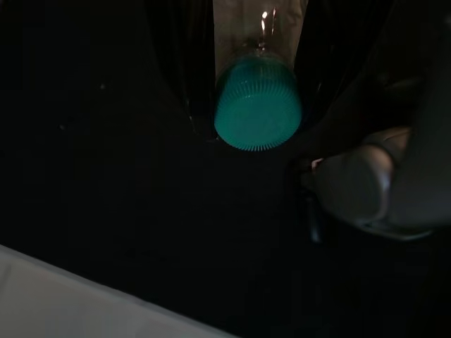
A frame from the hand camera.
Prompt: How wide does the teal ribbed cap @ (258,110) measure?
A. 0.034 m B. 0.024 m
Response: B.

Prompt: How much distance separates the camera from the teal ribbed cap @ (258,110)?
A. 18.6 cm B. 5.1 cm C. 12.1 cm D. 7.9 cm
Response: D.

